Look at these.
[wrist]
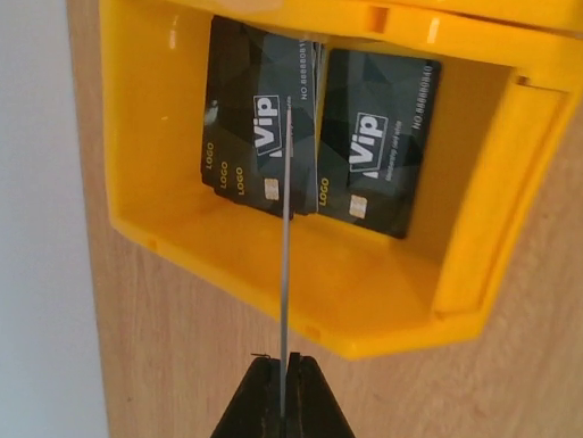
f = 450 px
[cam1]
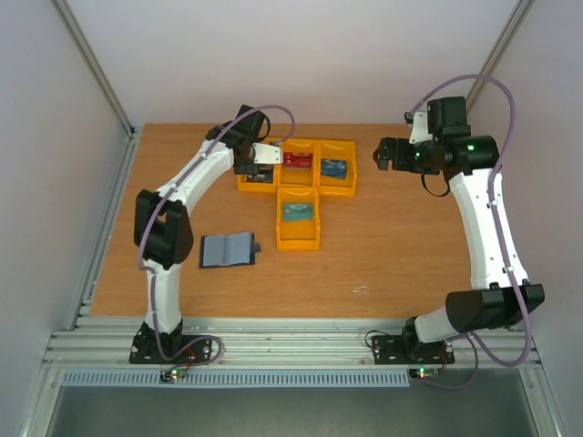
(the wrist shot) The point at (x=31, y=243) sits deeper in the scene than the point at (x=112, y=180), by 5.0 in.
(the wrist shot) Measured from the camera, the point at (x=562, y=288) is 7.7 in away.
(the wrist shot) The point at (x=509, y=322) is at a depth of 8.3 in.
